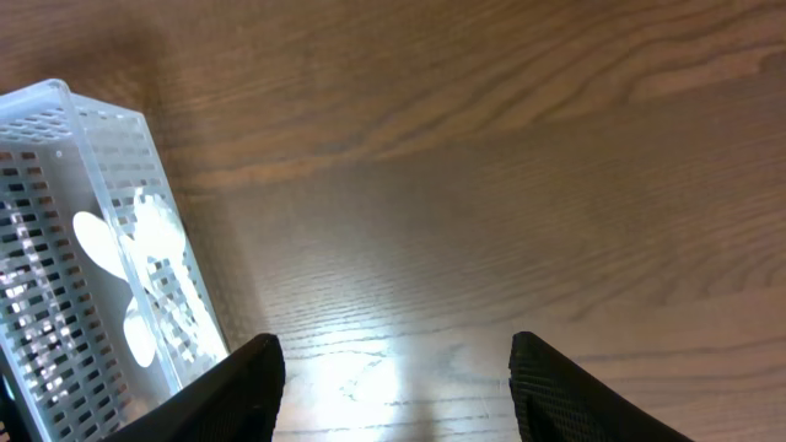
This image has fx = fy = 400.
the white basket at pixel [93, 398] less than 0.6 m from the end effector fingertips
Yes
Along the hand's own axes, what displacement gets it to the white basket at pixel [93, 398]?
Left 0.264 m, then down 0.219 m, then forward 0.179 m
